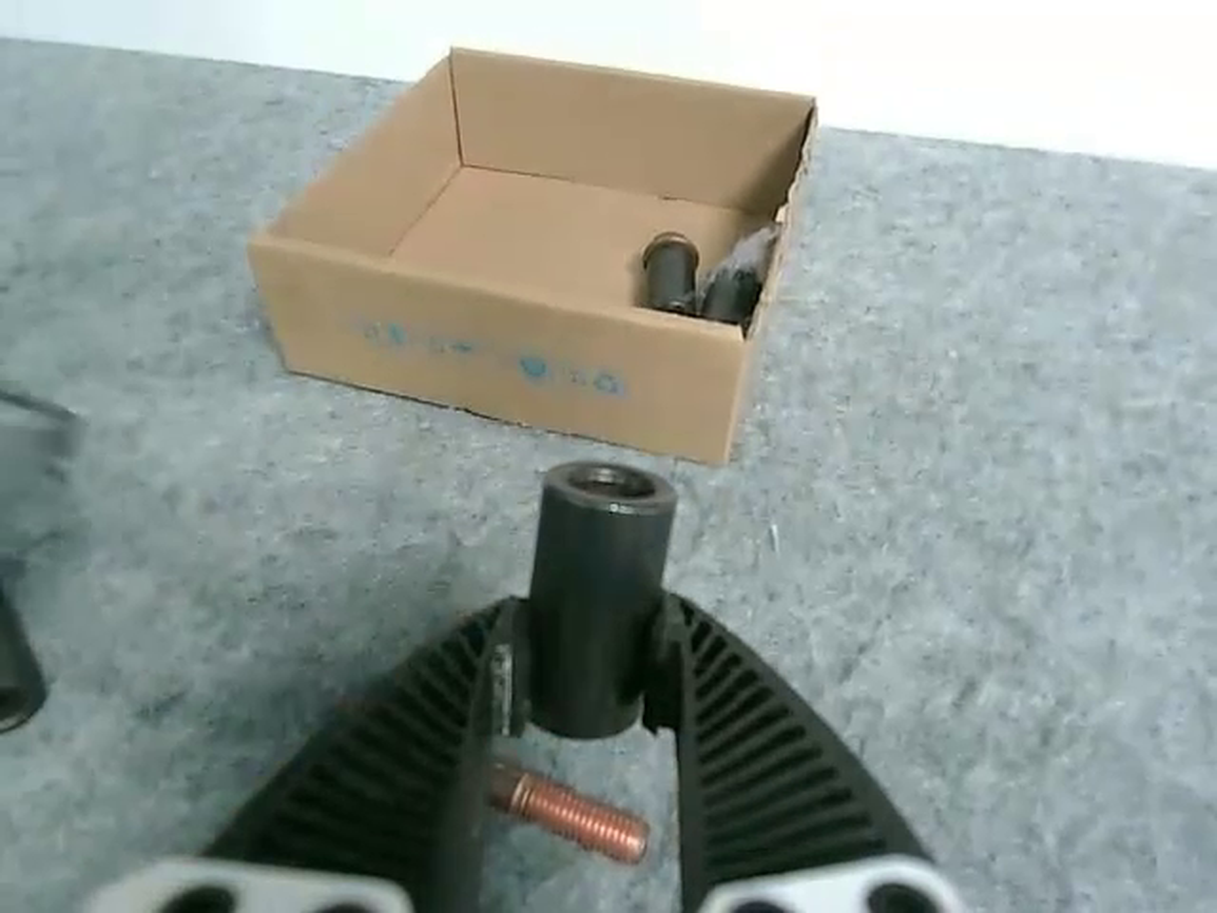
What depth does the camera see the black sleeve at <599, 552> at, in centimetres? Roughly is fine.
12 centimetres.
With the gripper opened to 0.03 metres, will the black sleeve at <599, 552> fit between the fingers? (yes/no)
Yes.
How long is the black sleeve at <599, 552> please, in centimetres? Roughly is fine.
4 centimetres.
